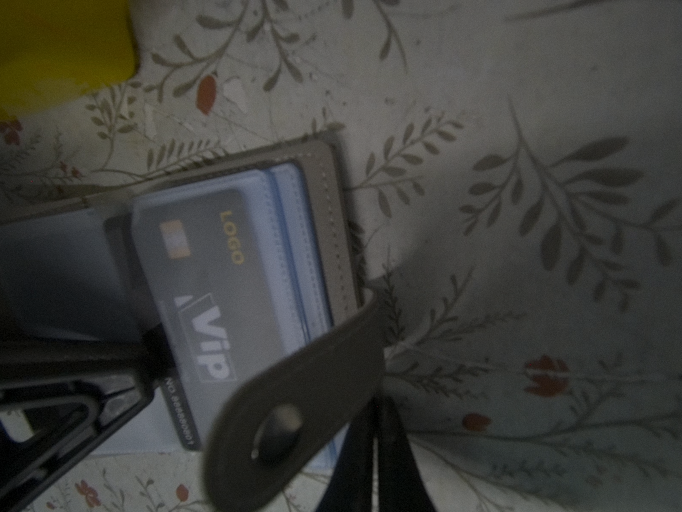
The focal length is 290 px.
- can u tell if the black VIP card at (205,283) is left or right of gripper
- left
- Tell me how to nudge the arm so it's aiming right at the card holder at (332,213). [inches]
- left: 0.5 in / up: 2.3 in
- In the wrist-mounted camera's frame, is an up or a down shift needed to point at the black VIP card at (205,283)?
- up
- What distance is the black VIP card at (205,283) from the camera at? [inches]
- 3.6 in
